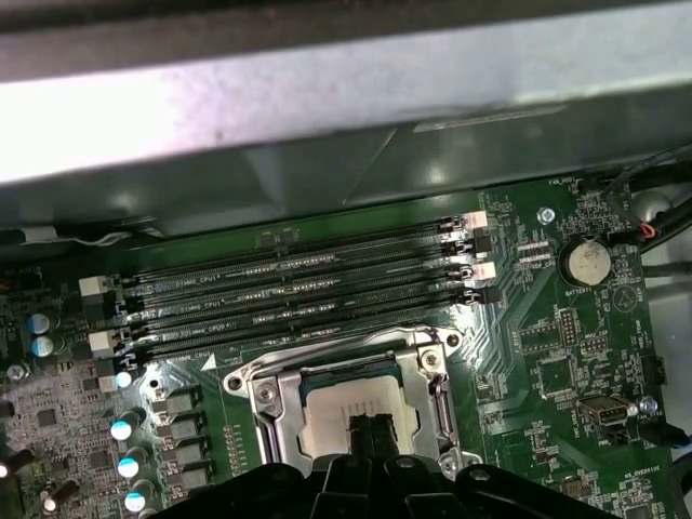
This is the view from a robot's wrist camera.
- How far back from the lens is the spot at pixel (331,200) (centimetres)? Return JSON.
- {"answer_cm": 15.3}
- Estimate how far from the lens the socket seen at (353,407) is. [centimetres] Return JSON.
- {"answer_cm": 17.5}
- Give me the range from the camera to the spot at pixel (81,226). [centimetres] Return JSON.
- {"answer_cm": 13.8}
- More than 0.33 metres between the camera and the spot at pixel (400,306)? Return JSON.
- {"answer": false}
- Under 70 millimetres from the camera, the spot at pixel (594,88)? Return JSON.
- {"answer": true}
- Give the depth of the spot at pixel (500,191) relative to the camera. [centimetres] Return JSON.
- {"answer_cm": 18.9}
